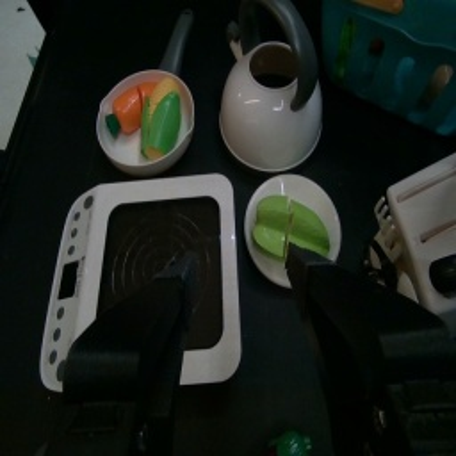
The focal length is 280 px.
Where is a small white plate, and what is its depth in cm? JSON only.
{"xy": [300, 189], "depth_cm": 29.1}
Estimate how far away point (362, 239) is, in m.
0.273
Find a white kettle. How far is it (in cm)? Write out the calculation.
Pixel: (271, 98)
Endpoints: (225, 86), (317, 86)
Size in the image = 317 - 225 = 92 px
Physical size ~ 9.7 cm
Distance from the camera = focal length * physical size / size in the image = 280 * 9.7 / 92 = 29.5 cm
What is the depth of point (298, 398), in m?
0.227
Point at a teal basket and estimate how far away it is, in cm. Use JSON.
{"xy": [405, 63], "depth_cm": 27.1}
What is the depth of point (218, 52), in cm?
40.3
